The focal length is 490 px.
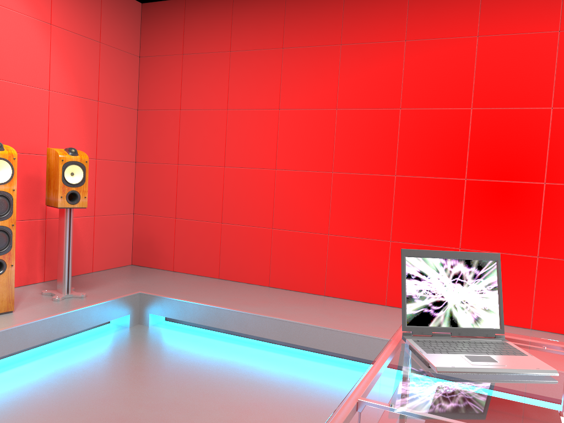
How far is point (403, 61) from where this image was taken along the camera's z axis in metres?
3.63

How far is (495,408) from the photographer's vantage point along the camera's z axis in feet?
3.62

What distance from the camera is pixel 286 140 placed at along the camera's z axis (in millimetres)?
4047

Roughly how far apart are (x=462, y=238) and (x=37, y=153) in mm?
3231

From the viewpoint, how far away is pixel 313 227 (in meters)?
3.98

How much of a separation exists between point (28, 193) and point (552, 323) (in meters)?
3.86

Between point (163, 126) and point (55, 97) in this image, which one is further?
point (163, 126)

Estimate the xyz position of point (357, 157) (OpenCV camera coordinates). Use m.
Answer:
(0.59, -0.42, 3.80)

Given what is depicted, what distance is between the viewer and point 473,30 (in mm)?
3423

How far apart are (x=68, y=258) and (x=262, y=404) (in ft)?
5.95

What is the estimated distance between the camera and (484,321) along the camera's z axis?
157cm

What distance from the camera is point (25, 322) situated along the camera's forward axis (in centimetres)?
286

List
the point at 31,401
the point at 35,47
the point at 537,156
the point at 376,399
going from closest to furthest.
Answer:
the point at 376,399
the point at 31,401
the point at 537,156
the point at 35,47

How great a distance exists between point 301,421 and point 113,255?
2789 mm

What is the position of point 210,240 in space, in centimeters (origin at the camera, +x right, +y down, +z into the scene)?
(-65, 26, 439)

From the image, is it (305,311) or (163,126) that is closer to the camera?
(305,311)

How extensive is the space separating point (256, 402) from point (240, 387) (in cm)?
20

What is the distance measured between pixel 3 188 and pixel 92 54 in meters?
1.69

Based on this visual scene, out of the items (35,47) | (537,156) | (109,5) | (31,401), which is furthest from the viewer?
(109,5)

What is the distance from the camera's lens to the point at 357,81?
3781mm

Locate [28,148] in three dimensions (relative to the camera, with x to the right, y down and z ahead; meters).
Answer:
(-1.89, -0.47, 3.65)

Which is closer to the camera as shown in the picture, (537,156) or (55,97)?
(537,156)

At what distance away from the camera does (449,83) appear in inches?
138
